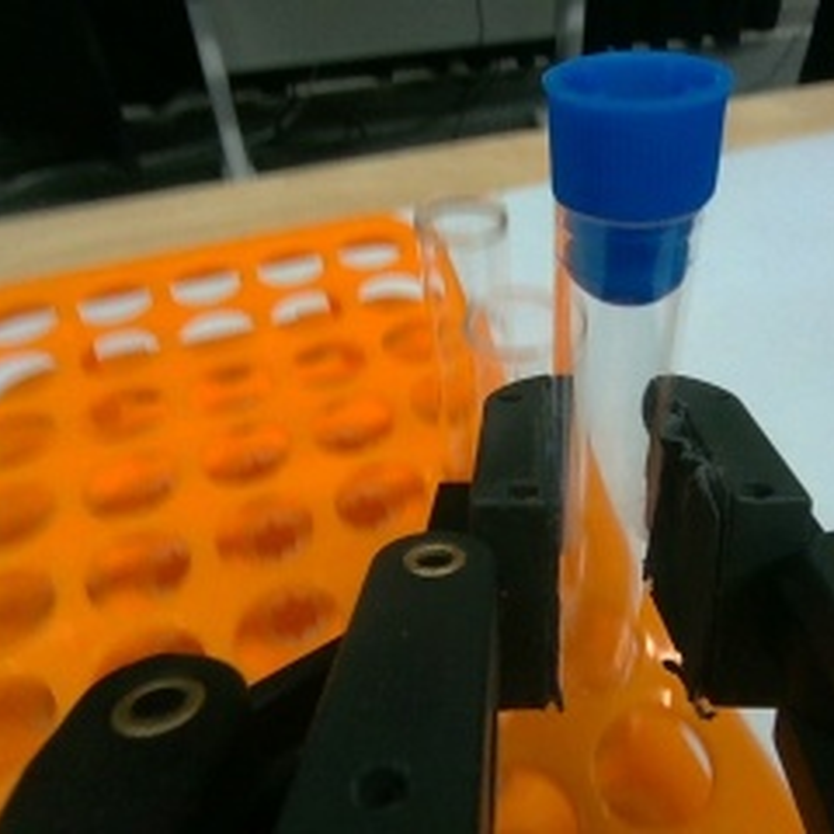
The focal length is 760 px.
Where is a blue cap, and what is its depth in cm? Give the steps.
Pixel: (634, 99)
Edge pixels: (637, 53), (637, 304)
Apparent span = 304 - 53 = 251 px
Physical span ≈ 2.1 cm
Distance from the camera = focal length × physical span / apparent span = 760 × 2.1 / 251 = 6.4 cm
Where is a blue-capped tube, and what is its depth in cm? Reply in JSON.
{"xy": [620, 262], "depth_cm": 6.5}
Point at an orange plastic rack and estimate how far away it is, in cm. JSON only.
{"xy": [178, 463], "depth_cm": 15.5}
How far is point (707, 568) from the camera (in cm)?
7.8
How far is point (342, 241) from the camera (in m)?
0.219
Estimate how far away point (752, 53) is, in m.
2.277
